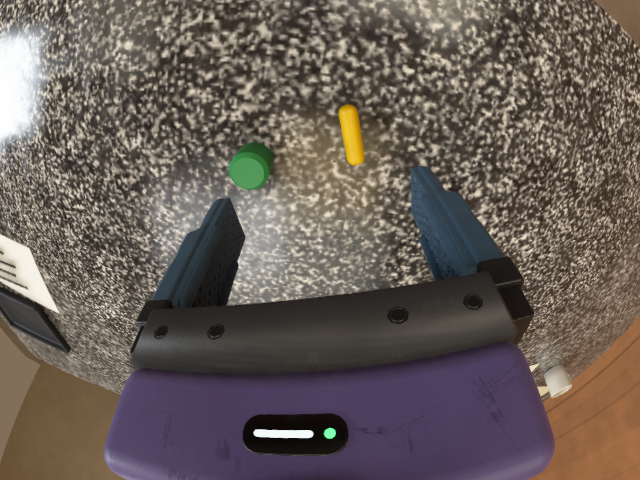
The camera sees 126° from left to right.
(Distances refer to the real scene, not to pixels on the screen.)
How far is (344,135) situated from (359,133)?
1.4 centimetres

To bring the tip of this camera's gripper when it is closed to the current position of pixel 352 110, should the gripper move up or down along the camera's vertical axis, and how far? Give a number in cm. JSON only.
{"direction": "up", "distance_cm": 9.8}

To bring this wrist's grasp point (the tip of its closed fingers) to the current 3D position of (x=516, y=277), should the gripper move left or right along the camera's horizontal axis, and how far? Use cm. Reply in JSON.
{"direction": "right", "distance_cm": 5.5}

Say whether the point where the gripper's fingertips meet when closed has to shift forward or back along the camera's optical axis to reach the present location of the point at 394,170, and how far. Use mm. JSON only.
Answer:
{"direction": "forward", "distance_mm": 143}

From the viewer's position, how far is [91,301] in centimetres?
45.6

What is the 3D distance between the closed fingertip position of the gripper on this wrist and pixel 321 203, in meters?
0.171

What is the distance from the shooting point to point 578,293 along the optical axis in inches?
16.89

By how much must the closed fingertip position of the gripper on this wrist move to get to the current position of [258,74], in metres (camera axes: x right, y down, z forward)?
(-0.059, -0.135, 0.084)

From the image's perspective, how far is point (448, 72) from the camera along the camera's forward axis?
22.9 cm

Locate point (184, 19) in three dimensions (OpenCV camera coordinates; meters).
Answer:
(-0.128, -0.208, 0.197)

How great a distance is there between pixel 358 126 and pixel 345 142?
2.0cm

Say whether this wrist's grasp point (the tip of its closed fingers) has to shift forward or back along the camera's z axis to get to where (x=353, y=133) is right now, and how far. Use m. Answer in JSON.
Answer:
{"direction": "forward", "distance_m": 0.103}

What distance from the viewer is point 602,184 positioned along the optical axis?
0.928 feet

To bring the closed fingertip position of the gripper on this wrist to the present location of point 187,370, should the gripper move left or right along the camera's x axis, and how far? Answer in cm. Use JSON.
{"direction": "left", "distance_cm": 3.2}

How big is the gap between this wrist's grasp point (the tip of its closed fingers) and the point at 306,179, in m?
0.159

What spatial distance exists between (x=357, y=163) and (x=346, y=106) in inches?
2.25

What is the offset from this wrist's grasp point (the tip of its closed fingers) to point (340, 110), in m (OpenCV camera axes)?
(0.018, -0.099, 0.094)

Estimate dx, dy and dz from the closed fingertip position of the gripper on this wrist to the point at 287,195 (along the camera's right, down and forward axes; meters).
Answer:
(-0.037, -0.030, 0.164)

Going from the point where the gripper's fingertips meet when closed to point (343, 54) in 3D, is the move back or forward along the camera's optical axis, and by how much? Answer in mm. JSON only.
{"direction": "forward", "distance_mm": 73}

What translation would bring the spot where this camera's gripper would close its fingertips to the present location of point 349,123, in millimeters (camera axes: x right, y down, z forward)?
(26, -87, 97)
